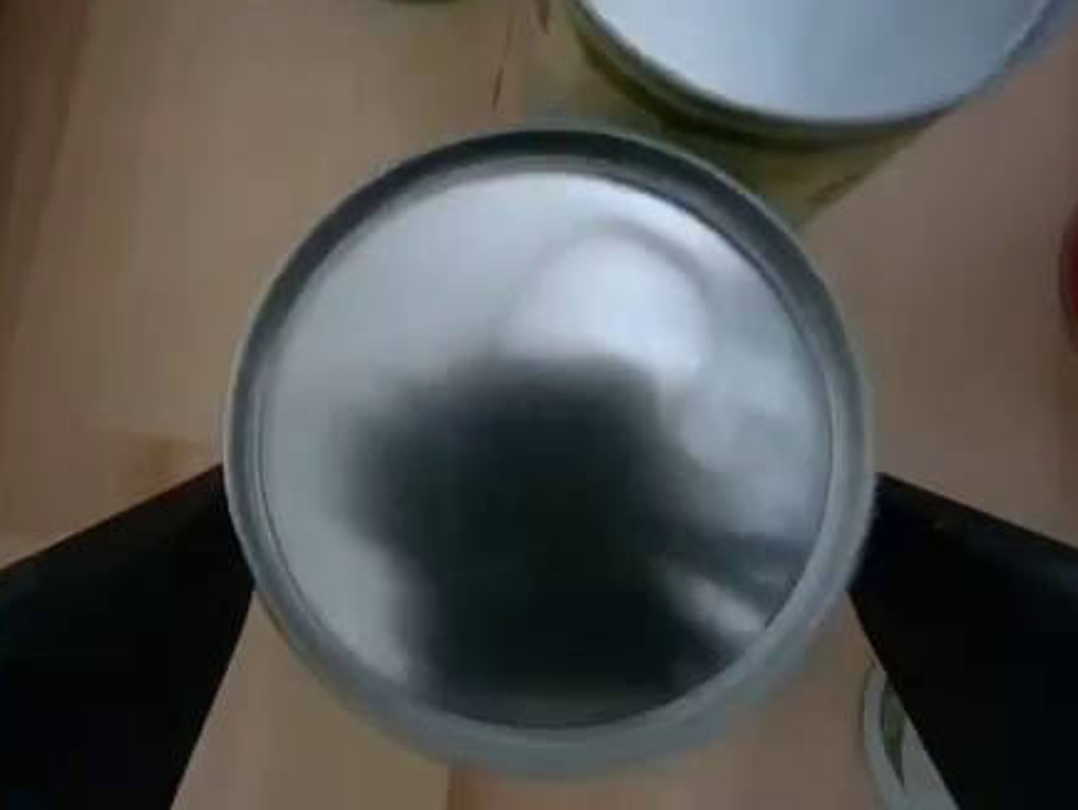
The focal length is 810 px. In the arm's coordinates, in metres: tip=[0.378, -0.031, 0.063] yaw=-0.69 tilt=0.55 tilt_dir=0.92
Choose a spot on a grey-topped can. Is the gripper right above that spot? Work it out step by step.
Grey-topped can: at (550, 450)
Going straight down, the gripper lands at: (567, 510)
Gap right in the image ≈ -0.004 m
Gap up in the image ≈ 0.006 m
Image right, in the arm's axes = (cos(yaw), sin(yaw)) = (cos(-0.69), sin(-0.69)) = (0.771, -0.637)
Image up, in the arm's axes = (-sin(yaw), cos(yaw)) = (0.637, 0.771)
Move = gap right × image right + gap up × image up = -0.004 × (0.771, -0.637) + 0.006 × (0.637, 0.771) = (0.001, 0.007) m
Goal = tip + move = (0.378, -0.031) + (0.001, 0.007) = (0.379, -0.024) m
Length of the move = √(0.001² + 0.007²) = 0.007 m
Lined up (within 0.02 m)? 0.007 < 0.02, so yes
